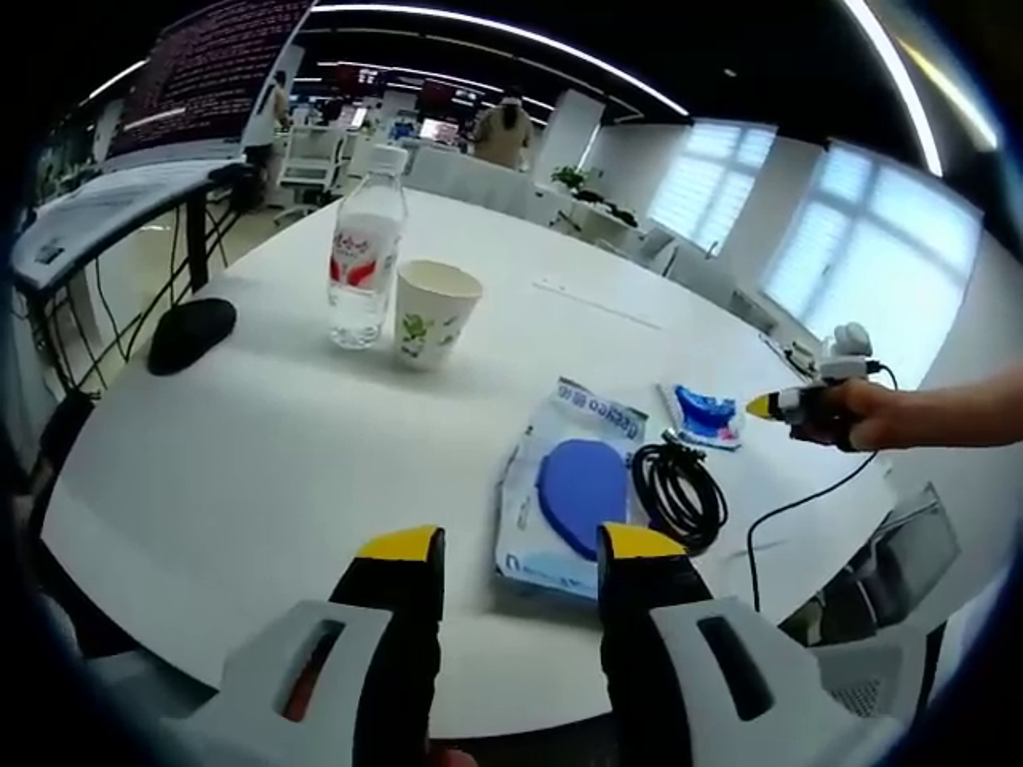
(1) Planning a pinch grasp on the paper cup at (x=438, y=294): how wide is it? In centimetres, please. Digits only.
Solution: 5.9
(2) What depth does the camera see the paper cup at (x=438, y=294) at? In centimetres, please. Digits only.
Solution: 23.9
